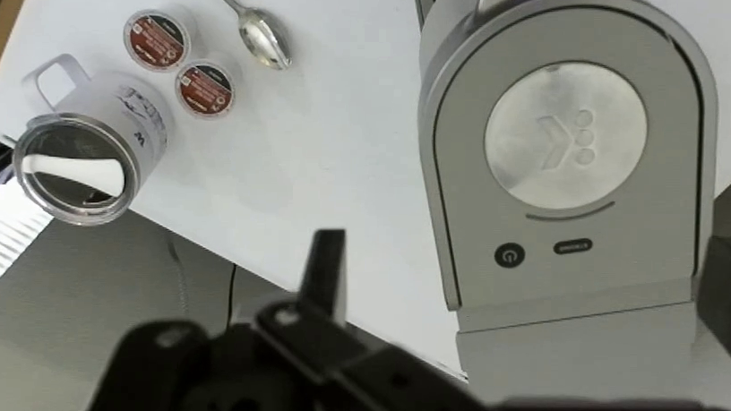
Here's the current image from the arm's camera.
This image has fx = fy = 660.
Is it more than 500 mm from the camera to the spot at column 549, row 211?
No

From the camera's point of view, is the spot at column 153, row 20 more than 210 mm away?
Yes

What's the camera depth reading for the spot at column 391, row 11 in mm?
About 526 mm

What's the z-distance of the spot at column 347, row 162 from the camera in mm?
About 602 mm

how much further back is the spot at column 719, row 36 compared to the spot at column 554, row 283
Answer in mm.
About 235 mm

